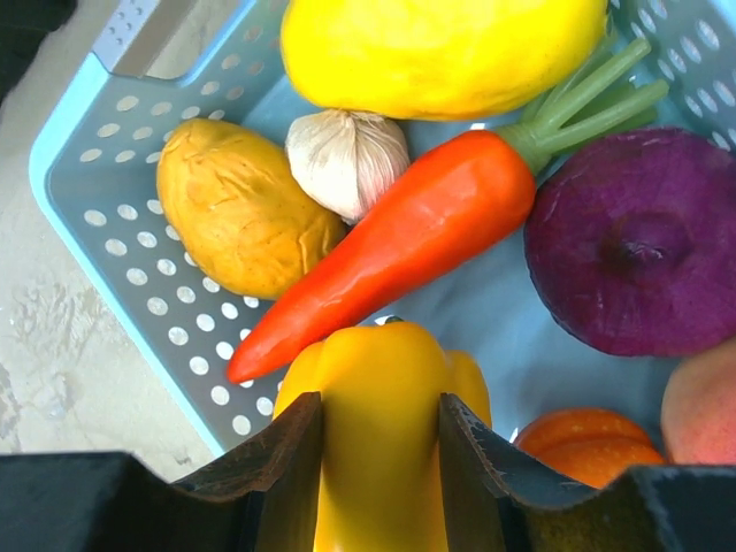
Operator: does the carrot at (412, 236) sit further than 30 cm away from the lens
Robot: No
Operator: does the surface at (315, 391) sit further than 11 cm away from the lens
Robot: Yes
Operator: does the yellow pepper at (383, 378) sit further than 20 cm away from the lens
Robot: No
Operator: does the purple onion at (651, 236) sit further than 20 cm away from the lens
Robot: No
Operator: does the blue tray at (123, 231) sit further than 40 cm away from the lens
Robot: No
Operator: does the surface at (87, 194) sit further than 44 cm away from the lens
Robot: No
